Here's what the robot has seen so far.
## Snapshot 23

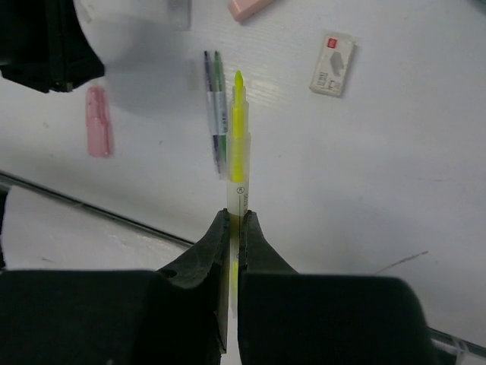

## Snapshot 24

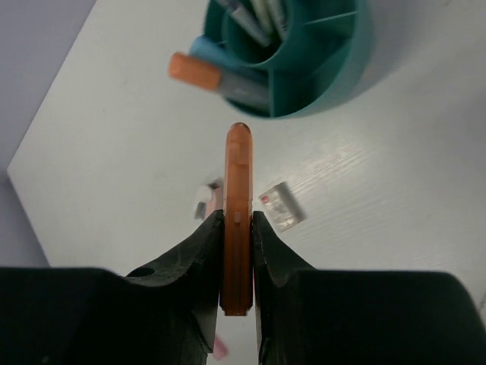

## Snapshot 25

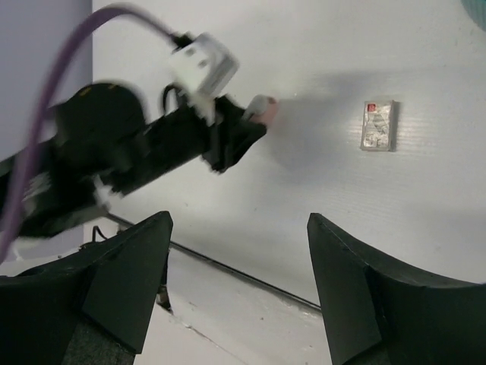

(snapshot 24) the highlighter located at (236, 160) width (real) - 1 cm
